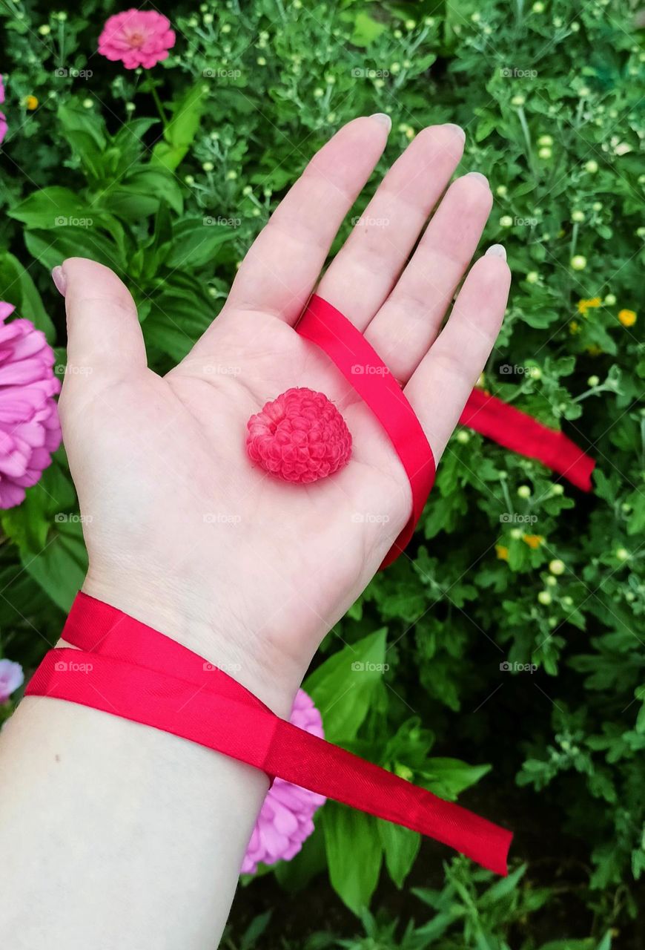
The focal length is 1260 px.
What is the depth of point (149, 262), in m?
0.460
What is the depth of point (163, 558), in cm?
38.6
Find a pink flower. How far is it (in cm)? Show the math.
Pixel: (285, 806)
Edges: (253, 872), (312, 699)
Size in the image = sqrt((312 - 253)**2 + (872 - 699)**2) = 183 px
Physical size ~ 5.9 cm
Depth = focal length * physical size / size in the image = 1260 * 5.9 / 183 = 40.6 cm
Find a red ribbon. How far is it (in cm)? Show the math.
Pixel: (238, 726)
Edges: (64, 638), (504, 851)
Size in the image = sqrt((504 - 64)**2 + (851 - 638)**2) = 489 px
Physical size ~ 14.3 cm
Depth = focal length * physical size / size in the image = 1260 * 14.3 / 489 = 36.8 cm
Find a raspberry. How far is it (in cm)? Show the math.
Pixel: (299, 437)
Edges: (248, 430), (351, 443)
Size in the image = sqrt((351 - 248)**2 + (443 - 430)**2) = 104 px
Physical size ~ 3.3 cm
Depth = focal length * physical size / size in the image = 1260 * 3.3 / 104 = 40.0 cm
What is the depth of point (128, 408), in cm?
38.8
